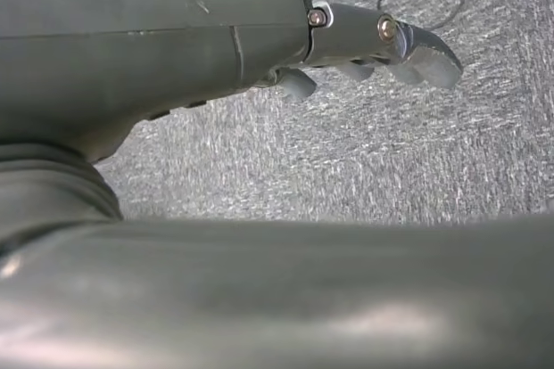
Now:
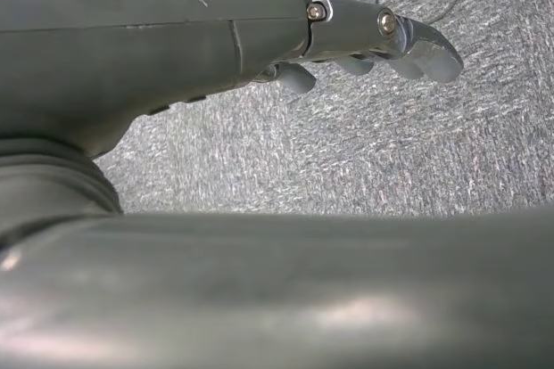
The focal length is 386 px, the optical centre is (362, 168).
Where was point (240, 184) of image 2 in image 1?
[230, 174]
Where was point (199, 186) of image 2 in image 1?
[189, 173]
